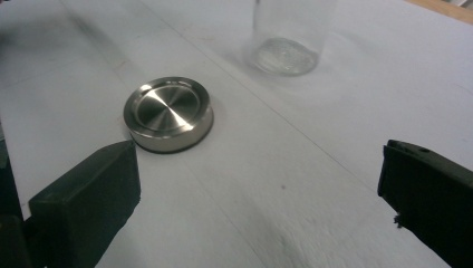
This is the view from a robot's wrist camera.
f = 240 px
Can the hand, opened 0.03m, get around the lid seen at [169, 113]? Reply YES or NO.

NO.

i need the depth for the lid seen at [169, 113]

Roughly 19.7cm from the viewpoint.

